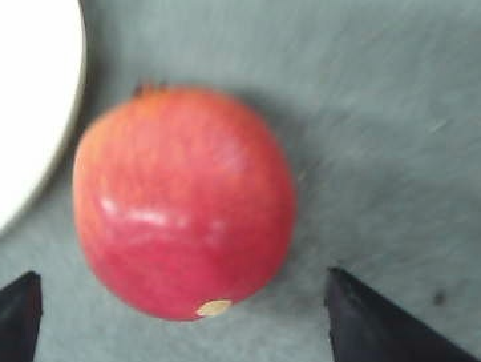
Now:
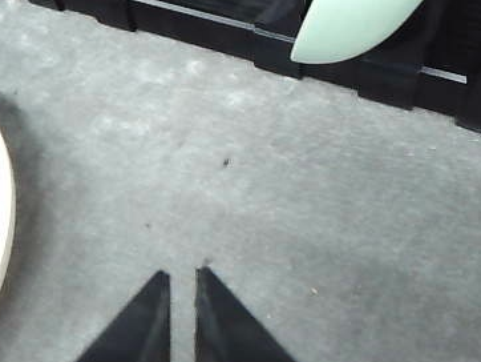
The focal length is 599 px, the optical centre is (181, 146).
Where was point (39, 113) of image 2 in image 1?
out of view
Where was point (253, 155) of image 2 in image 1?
out of view
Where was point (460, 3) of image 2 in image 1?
out of view
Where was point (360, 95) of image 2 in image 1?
out of view
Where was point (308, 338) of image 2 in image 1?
[367, 78]
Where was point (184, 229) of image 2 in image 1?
[240, 12]
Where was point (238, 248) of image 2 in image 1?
[293, 17]
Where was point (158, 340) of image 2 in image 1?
on the gripper
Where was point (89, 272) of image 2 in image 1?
[159, 64]
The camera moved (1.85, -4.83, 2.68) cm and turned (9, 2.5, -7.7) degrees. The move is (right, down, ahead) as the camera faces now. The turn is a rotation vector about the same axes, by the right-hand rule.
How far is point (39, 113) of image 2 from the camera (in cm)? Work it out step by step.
In image 1: out of view, so can't triangulate
Depth by eye ≈ 30.0 cm
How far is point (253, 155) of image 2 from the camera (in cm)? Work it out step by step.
In image 1: out of view, so can't triangulate
Depth by eye ≈ 25.6 cm
